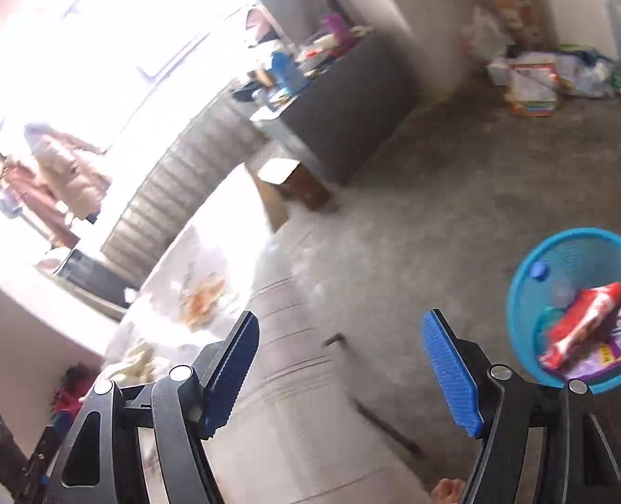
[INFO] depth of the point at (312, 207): 115.8 centimetres
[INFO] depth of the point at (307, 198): 113.5 centimetres
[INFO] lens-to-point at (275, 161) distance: 125.9 centimetres
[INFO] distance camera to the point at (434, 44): 84.8 centimetres
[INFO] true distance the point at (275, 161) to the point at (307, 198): 27.8 centimetres
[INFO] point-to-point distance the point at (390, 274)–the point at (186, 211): 214.9 centimetres
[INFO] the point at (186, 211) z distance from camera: 237.4 centimetres
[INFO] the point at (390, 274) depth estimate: 74.7 centimetres
